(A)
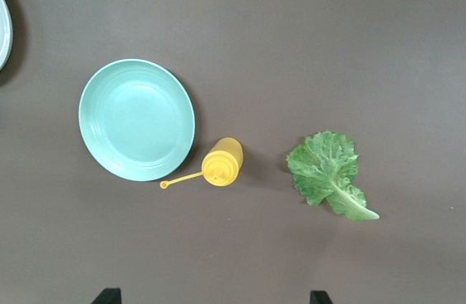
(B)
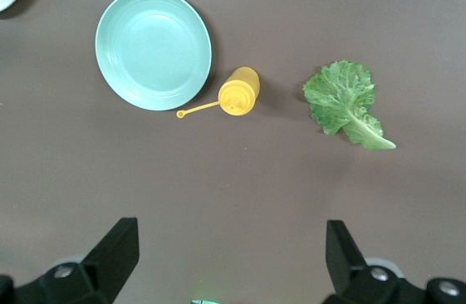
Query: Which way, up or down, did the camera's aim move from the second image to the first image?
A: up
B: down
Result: A
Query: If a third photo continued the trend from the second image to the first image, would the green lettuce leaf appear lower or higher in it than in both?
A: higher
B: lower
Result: B
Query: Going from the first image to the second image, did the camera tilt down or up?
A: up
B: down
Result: B
